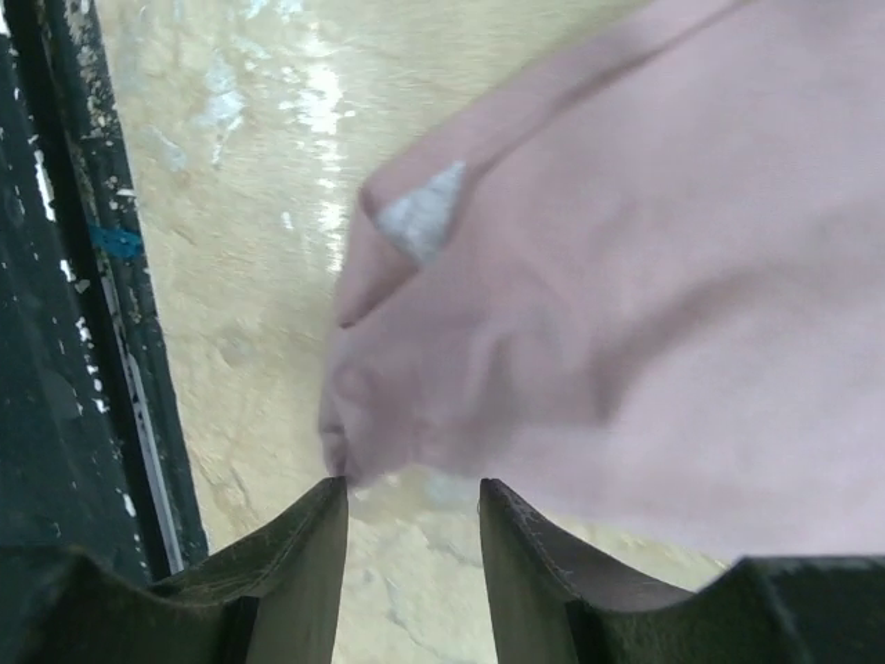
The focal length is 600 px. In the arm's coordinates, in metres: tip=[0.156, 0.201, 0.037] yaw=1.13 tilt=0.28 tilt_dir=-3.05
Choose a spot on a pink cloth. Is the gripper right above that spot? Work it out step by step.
Pink cloth: pixel (665, 311)
Going straight down, the gripper lands at: (428, 412)
Gap right in the image ≈ 0.060 m
Gap up in the image ≈ 0.036 m
Image right, in the arm's axes = (cos(yaw), sin(yaw)) = (cos(1.13), sin(1.13)) = (0.427, 0.904)
Image up, in the arm's axes = (-sin(yaw), cos(yaw)) = (-0.904, 0.427)
Move = gap right × image right + gap up × image up = 0.060 × (0.427, 0.904) + 0.036 × (-0.904, 0.427) = (-0.007, 0.070) m
Target = tip + move = (0.156, 0.201) + (-0.007, 0.070) = (0.149, 0.271) m
Distance to move = √((-0.007)² + 0.070²) = 0.070 m
Lined up (within 0.02 m)? 0.070 ≥ 0.02, so no
